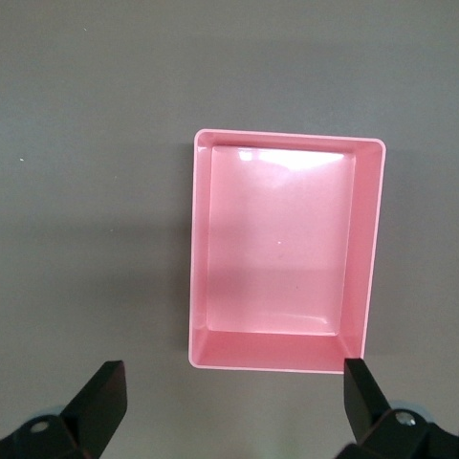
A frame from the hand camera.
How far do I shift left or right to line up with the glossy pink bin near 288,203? right 5.9 cm
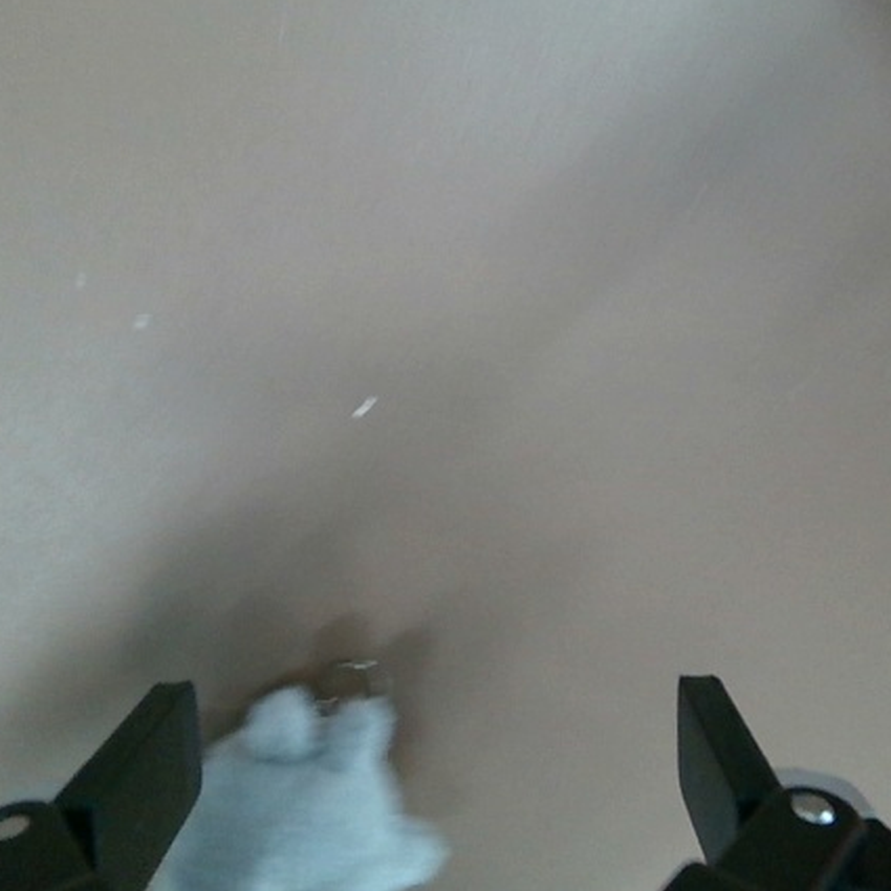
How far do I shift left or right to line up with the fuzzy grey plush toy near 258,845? left 7.0 cm
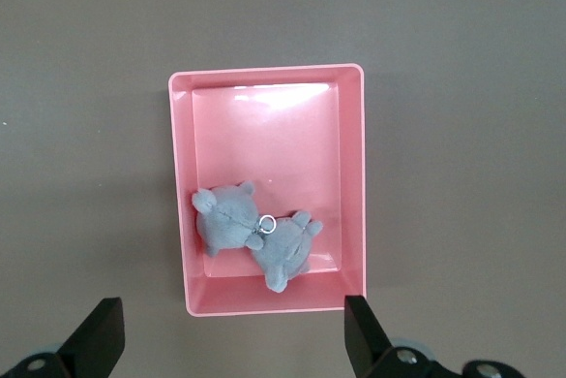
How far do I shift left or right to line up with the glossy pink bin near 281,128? right 4.8 cm
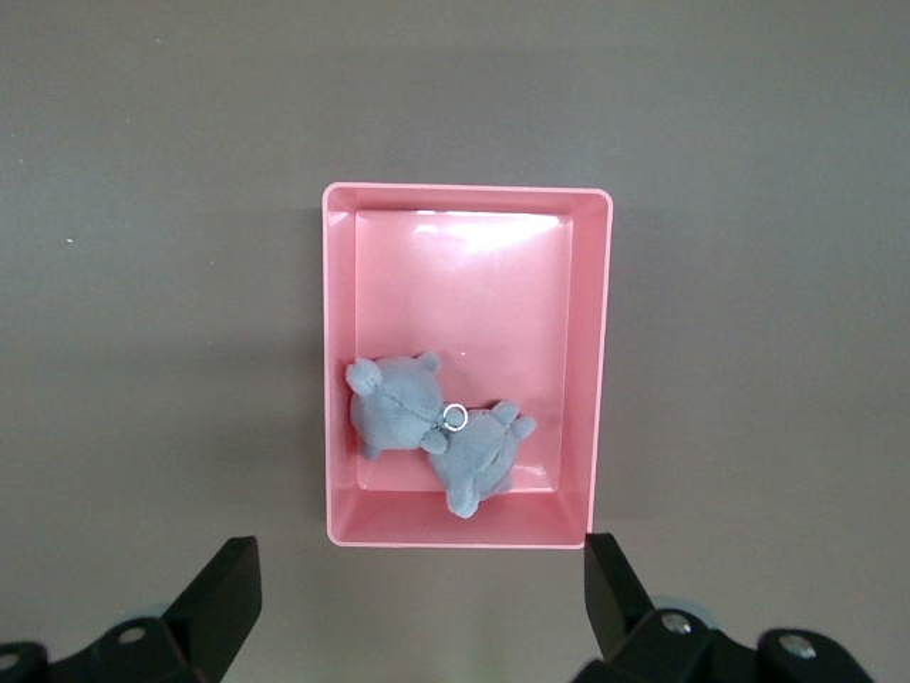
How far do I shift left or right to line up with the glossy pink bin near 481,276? right 3.8 cm
